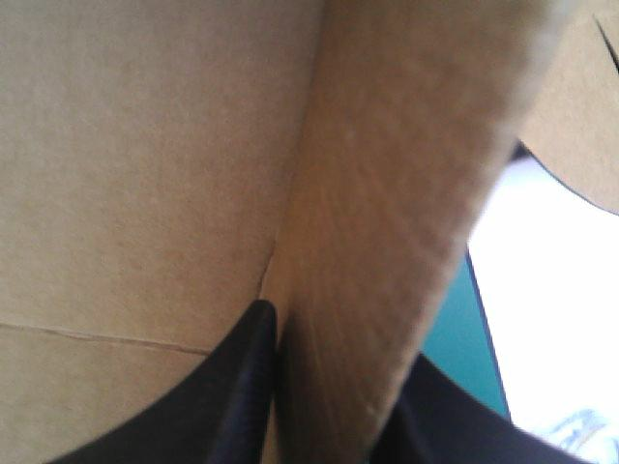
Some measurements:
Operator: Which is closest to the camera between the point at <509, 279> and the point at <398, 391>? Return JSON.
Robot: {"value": "point at <398, 391>"}
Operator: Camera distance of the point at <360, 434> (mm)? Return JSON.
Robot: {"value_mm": 82}
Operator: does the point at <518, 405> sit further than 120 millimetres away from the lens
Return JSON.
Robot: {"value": true}
